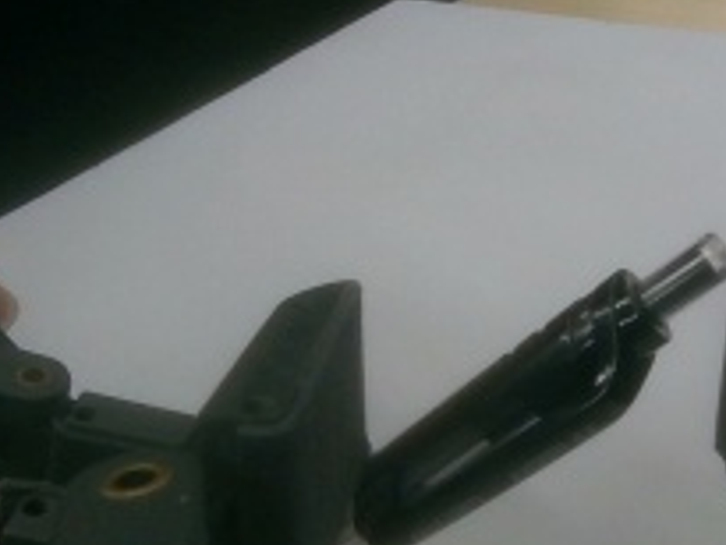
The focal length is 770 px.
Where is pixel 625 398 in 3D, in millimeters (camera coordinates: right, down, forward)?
(31, 15, 87)

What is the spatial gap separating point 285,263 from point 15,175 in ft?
1.903

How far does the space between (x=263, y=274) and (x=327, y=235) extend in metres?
0.032

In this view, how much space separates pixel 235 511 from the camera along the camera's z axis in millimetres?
73

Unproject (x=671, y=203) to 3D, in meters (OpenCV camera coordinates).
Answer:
(0.115, -0.026, 0.275)

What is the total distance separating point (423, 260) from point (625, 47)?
186 millimetres

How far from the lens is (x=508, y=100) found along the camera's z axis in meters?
0.385

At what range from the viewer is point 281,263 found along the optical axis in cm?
33.0

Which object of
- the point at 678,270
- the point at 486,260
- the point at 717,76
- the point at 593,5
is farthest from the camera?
the point at 593,5

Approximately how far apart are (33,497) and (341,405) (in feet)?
0.139

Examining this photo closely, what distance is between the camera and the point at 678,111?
0.324m

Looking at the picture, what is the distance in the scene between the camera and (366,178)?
14.46 inches

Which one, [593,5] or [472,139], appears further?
[593,5]

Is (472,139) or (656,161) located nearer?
(656,161)

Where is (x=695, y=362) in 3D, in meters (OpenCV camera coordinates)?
(0.096, 0.026, 0.211)

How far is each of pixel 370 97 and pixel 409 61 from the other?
0.044 m

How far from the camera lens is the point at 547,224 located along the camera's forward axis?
0.290 meters

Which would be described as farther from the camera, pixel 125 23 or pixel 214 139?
pixel 125 23

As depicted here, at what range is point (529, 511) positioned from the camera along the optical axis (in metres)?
0.193

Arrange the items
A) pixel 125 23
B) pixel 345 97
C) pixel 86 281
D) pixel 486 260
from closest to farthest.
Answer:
pixel 486 260 < pixel 86 281 < pixel 345 97 < pixel 125 23

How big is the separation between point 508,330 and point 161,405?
0.124 m

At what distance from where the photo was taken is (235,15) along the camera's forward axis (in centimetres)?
91.5

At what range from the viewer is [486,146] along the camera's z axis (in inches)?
13.88
